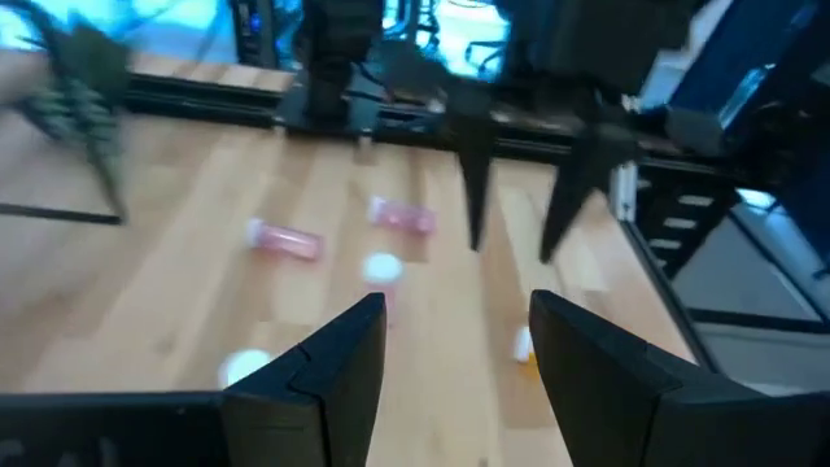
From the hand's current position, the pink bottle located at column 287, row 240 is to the left.
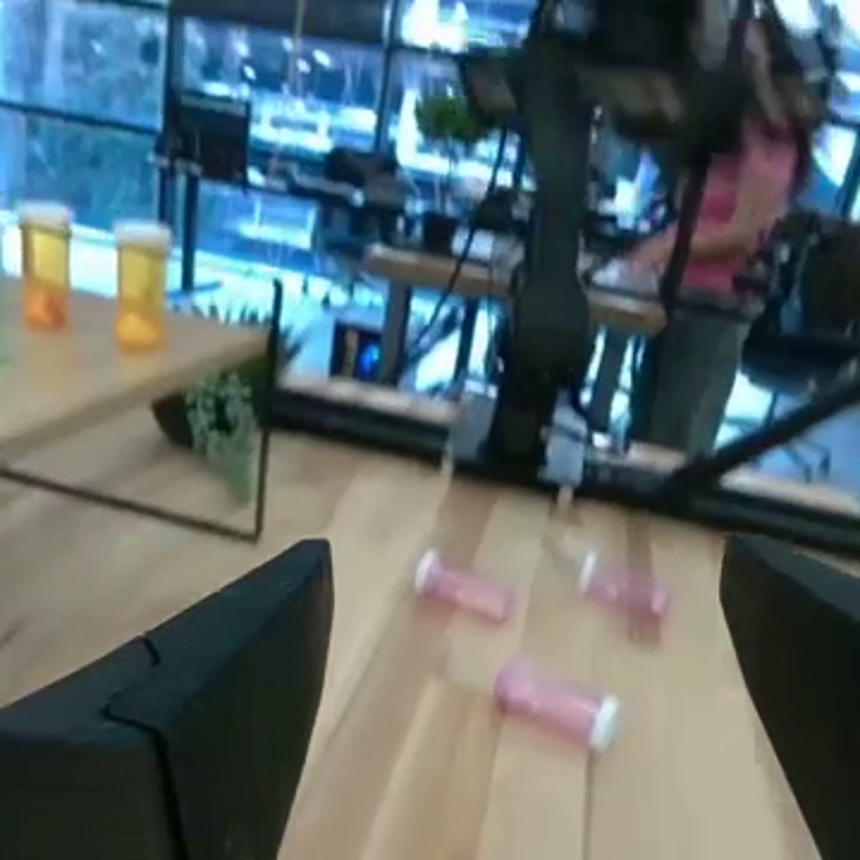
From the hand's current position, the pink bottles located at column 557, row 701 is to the right.
